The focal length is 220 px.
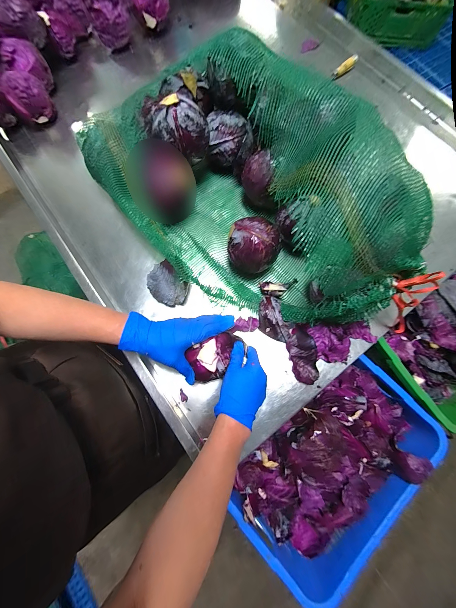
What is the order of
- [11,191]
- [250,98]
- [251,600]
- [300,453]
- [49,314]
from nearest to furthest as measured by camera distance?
[49,314] < [250,98] < [300,453] < [251,600] < [11,191]

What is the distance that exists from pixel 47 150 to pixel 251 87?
1.994 ft

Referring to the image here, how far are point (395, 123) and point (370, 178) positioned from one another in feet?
1.458

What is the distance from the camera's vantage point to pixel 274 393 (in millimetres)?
466

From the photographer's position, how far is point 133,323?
1.132 ft

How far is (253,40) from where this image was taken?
16.75 inches

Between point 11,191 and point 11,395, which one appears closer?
point 11,395

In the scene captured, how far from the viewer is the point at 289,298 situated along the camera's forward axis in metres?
0.512

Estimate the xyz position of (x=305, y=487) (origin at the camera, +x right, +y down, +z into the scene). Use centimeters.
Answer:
(22.1, 52.3, 62.0)

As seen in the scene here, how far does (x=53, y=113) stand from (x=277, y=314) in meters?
0.803

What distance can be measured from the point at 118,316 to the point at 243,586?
1.589 m

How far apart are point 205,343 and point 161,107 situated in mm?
462

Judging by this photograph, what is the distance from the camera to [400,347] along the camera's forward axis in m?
0.755

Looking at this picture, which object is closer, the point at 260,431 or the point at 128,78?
the point at 260,431

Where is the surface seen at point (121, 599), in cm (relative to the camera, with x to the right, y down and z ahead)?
(-10.7, 29.7, 21.8)

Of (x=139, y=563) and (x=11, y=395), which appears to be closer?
(x=11, y=395)

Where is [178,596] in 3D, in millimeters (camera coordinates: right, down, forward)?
(-50, 293, 218)

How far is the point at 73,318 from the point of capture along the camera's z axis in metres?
0.315

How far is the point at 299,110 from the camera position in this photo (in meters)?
0.418

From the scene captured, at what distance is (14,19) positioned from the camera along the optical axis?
1.770 ft

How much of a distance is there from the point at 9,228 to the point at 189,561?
2086mm

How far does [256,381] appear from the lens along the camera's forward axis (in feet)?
1.186

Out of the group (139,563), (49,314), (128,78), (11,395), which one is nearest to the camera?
(11,395)
